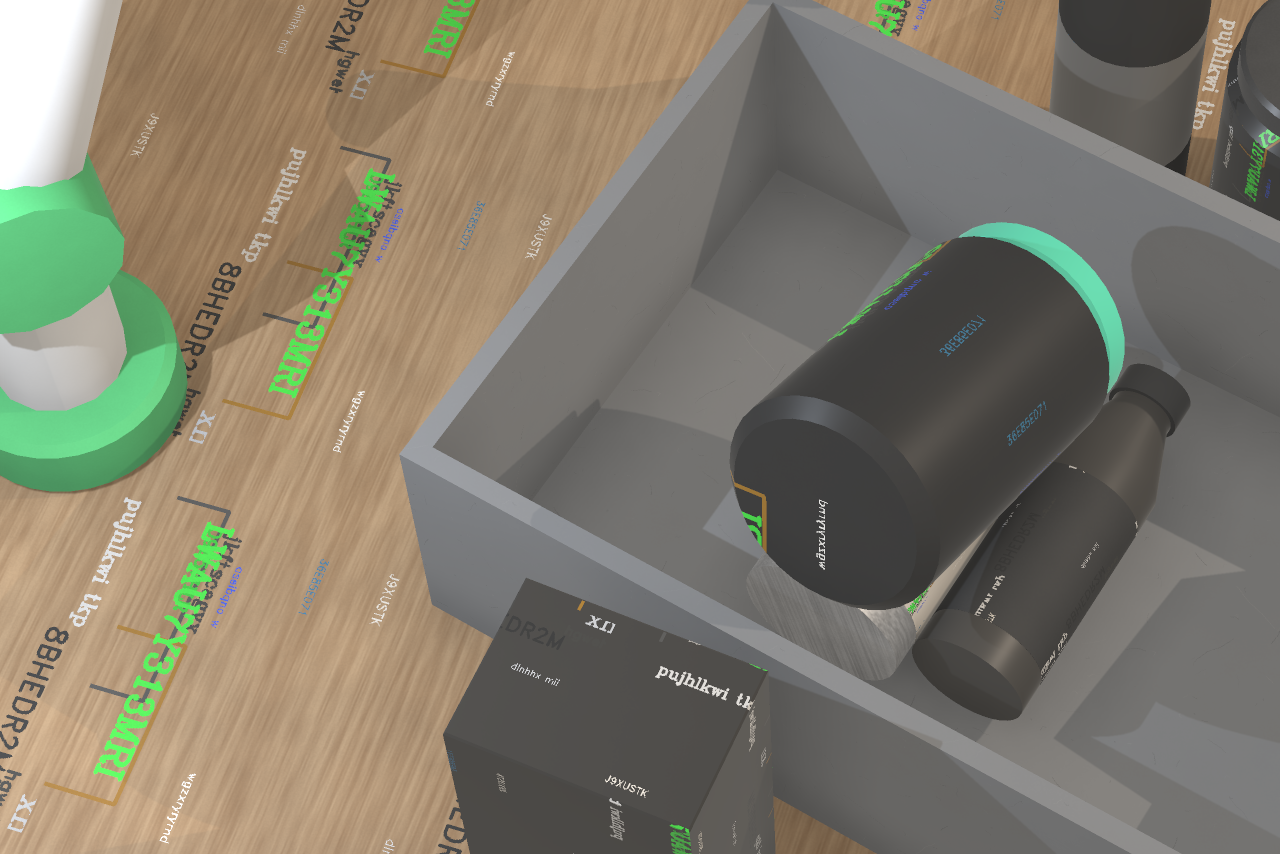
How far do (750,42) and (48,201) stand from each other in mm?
293

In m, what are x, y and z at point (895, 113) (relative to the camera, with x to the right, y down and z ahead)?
(0.104, -0.127, 1.392)

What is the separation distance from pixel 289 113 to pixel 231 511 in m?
0.201

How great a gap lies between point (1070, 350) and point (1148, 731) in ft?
0.560

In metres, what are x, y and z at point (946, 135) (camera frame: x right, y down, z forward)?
(0.123, -0.117, 1.383)

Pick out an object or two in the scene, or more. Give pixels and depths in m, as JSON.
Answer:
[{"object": "bottle", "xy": [1052, 553], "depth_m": 1.323}]

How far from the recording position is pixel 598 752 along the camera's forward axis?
1168 mm

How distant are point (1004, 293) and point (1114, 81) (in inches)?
6.19

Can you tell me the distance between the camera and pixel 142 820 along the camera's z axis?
134.1 centimetres

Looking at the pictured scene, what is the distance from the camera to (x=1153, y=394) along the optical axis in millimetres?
1368

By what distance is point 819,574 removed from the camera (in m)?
1.241

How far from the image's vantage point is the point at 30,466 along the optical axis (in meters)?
1.399

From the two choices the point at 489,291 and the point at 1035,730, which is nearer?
the point at 1035,730

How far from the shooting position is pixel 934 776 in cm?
122.9

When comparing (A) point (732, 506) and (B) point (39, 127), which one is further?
(A) point (732, 506)

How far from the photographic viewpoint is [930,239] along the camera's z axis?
4.766 ft

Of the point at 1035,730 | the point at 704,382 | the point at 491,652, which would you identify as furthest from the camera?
the point at 704,382

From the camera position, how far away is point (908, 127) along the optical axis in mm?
1394
